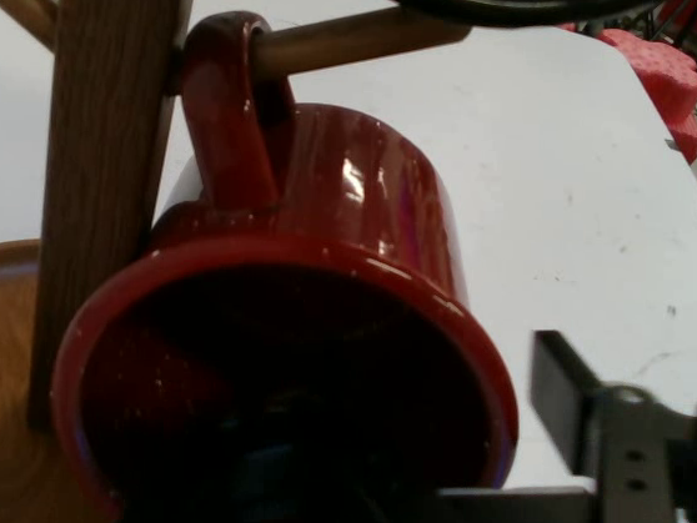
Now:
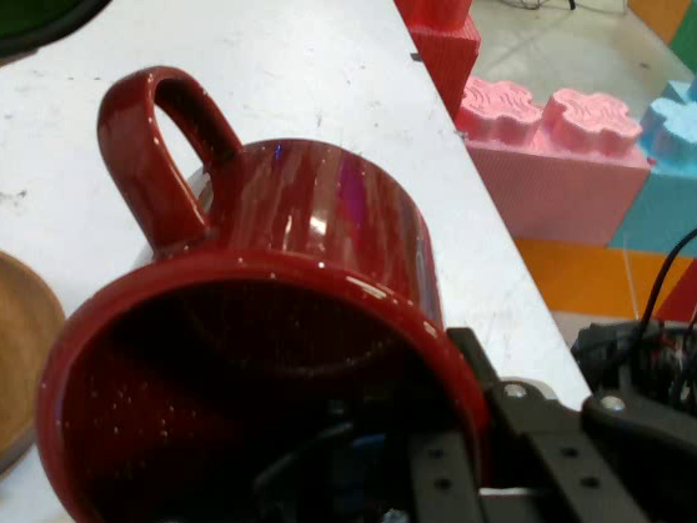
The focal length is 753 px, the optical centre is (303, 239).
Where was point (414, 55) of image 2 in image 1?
[669, 142]
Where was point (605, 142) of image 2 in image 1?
out of view
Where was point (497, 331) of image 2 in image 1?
out of view
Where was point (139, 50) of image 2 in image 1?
[366, 83]
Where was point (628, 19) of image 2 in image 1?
out of view
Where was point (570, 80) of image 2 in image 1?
out of view
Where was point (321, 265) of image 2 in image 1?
moved
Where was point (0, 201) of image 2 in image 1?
hidden
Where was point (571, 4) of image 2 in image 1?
out of view
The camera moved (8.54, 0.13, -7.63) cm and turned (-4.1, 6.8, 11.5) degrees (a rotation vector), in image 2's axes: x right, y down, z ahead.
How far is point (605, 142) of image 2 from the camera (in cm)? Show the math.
In image 1: out of view, so can't triangulate
Estimated depth ≈ 110.5 cm
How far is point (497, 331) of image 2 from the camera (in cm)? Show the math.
In image 1: out of view, so can't triangulate
Estimated depth ≈ 41.5 cm
